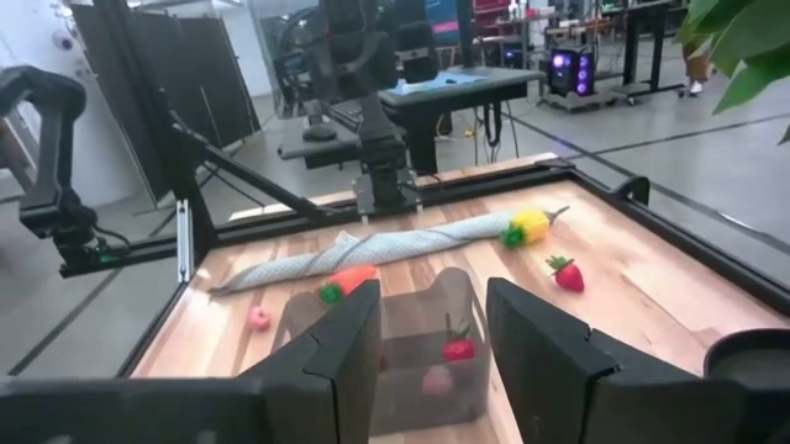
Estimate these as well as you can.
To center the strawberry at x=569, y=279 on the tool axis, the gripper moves 0.200 m right and 0.178 m down.
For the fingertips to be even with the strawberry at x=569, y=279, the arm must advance 0.337 m.
